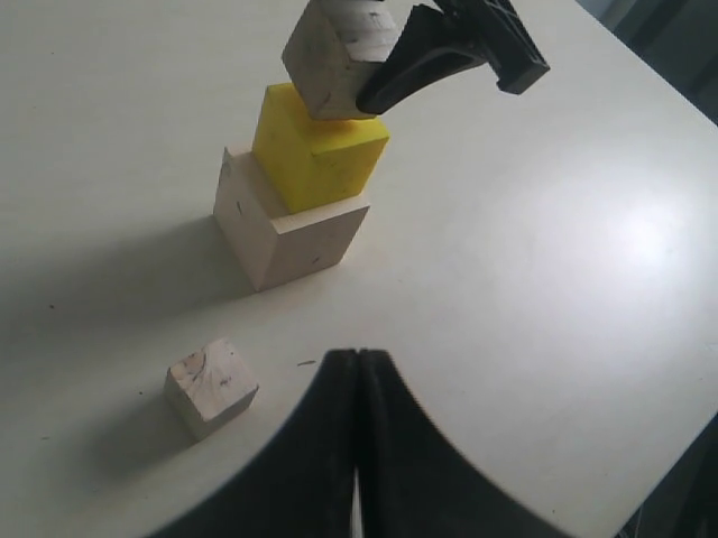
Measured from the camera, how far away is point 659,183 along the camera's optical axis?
0.69 meters

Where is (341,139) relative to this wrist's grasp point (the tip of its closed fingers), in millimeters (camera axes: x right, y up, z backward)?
(-11, 96, -216)

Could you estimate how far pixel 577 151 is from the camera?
66.8 cm

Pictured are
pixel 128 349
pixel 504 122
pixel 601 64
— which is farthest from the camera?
pixel 601 64

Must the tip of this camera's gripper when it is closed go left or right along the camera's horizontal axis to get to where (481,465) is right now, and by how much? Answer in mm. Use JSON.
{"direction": "right", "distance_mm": 88}

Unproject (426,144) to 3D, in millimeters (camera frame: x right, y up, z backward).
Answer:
(74, 106, -586)

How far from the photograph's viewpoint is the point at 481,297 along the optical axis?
1.600 ft

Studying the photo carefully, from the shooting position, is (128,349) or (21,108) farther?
(21,108)

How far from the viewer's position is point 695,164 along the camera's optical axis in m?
0.74

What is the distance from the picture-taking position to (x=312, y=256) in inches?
16.40

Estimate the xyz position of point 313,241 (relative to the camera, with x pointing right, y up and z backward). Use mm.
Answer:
(-31, 2, -394)

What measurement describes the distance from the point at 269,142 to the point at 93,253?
0.15m

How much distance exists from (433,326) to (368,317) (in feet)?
0.19

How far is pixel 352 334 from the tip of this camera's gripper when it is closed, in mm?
306

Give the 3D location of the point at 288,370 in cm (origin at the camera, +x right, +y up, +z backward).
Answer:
(-4.8, -8.9, -39.0)

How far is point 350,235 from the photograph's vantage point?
0.42 meters

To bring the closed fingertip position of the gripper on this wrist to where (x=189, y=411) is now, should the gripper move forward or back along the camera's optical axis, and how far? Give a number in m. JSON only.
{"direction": "forward", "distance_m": 0.211}

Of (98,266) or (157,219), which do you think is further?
(157,219)

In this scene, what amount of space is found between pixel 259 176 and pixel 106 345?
0.487 feet

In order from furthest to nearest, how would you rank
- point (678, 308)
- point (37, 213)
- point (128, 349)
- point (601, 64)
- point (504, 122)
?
point (601, 64) > point (504, 122) > point (678, 308) > point (37, 213) > point (128, 349)

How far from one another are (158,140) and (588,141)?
0.51 m

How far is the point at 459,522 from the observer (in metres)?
0.06

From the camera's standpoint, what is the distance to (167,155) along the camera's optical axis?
1.530ft

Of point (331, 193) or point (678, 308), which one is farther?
point (678, 308)

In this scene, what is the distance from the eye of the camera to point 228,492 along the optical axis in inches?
2.62

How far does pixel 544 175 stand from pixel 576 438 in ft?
0.97

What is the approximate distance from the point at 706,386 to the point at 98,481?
50.7 centimetres
